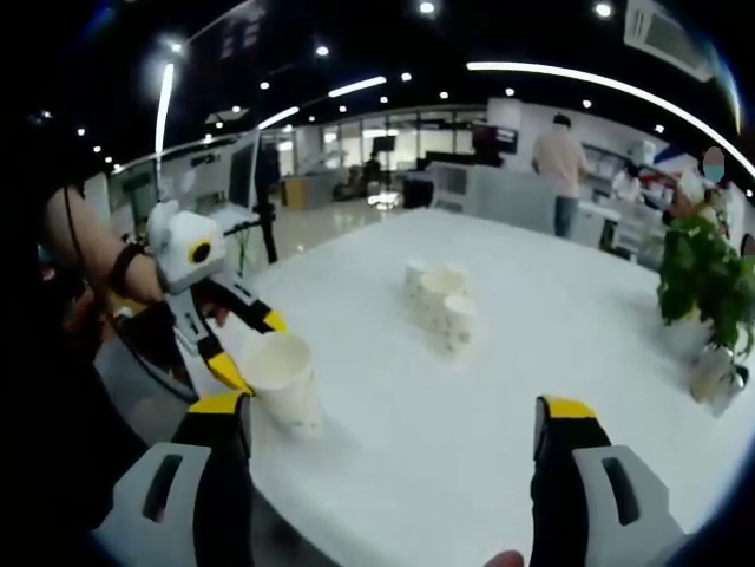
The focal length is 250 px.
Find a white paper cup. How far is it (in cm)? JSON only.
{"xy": [460, 310], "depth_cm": 32.5}
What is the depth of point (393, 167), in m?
5.189
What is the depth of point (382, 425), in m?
0.262
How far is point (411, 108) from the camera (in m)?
4.643
